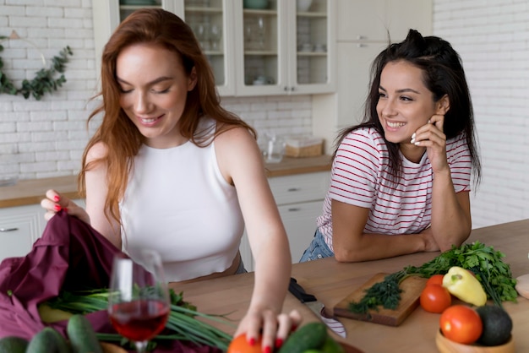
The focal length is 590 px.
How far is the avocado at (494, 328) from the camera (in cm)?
122.9
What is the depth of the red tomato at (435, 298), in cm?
149.9
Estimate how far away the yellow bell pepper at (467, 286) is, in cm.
153.2
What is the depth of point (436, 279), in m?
1.584
